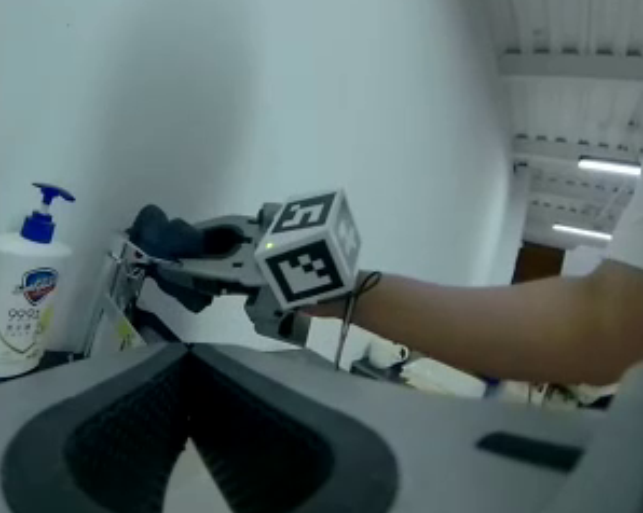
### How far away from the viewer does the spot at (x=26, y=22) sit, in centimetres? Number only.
17.4

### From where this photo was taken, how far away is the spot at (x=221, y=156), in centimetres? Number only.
43.0

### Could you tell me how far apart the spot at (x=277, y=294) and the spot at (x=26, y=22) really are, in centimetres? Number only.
37.1

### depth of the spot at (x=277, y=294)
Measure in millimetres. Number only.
285

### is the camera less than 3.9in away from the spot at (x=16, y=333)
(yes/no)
No

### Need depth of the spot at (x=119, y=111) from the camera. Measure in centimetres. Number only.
29.3

